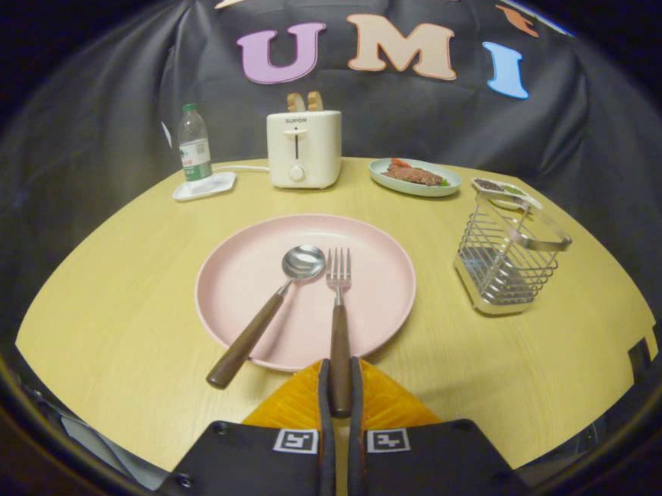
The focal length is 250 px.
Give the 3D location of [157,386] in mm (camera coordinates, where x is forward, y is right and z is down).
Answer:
(133, -145, 124)

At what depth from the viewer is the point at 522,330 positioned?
7.17 inches

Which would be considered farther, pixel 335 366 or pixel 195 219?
pixel 195 219

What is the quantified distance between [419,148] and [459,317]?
72.8 centimetres

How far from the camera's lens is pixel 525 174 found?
0.711 metres

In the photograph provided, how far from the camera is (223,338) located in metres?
0.161

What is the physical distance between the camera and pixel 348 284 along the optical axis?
0.232 metres

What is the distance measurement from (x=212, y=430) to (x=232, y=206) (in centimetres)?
40.2

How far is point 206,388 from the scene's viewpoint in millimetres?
142

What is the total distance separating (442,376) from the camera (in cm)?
15.4

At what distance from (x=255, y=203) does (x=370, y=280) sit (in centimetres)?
27.3

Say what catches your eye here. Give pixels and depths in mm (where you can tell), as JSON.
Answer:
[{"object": "wire cutlery holder", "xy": [509, 264]}, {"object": "fork", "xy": [339, 324], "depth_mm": 166}, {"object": "table", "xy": [118, 301]}, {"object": "spoon", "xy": [278, 297], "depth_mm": 193}, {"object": "pink plate", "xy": [232, 286], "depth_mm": 229}, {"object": "bottle", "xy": [194, 144], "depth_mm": 399}]

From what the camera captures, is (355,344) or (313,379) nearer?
(313,379)

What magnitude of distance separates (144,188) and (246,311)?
0.865 metres

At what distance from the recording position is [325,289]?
0.756 ft

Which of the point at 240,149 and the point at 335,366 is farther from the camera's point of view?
the point at 240,149

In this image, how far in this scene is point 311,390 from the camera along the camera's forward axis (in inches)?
3.83

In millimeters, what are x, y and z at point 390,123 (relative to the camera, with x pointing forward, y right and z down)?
(700, 185, -466)
